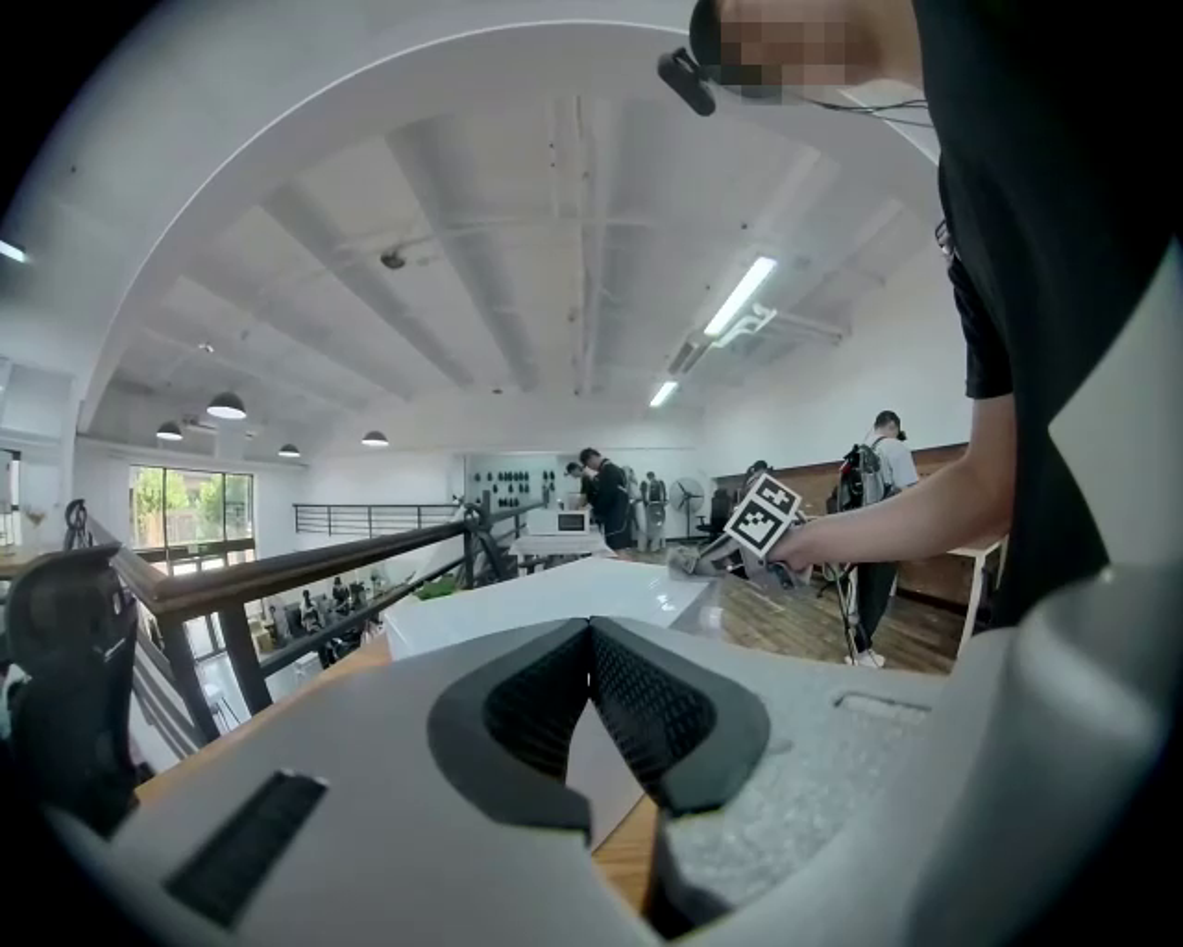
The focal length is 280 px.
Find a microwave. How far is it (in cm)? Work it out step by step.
Location: (540, 520)
Edges: (527, 522), (588, 522)
Size in the image = 588 − 527 = 61 px
Actual size ≈ 62.5 cm
Depth = focal length × actual size / size in the image = 280 × 62.5 / 61 = 286.9 cm
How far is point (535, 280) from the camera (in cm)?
286.9
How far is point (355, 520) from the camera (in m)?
5.825
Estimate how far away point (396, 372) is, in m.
4.917
